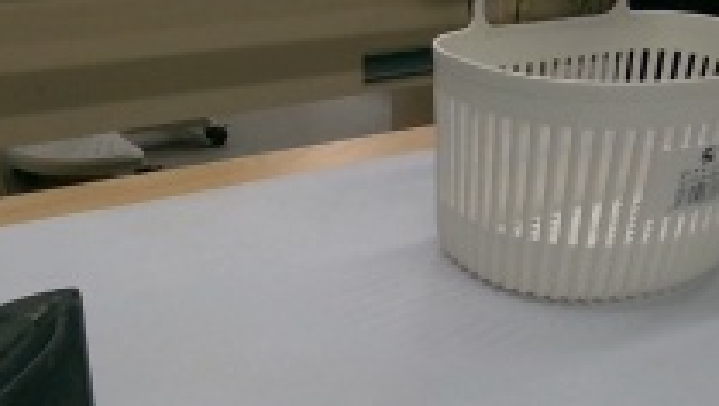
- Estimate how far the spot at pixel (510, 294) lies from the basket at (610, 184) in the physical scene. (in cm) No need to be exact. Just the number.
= 7
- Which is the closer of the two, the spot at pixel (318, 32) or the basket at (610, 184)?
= basket at (610, 184)
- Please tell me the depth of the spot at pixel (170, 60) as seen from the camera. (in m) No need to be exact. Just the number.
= 1.46
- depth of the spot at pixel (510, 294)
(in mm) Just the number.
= 338
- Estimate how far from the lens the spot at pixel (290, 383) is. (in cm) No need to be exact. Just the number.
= 28
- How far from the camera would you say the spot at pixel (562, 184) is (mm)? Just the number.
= 307
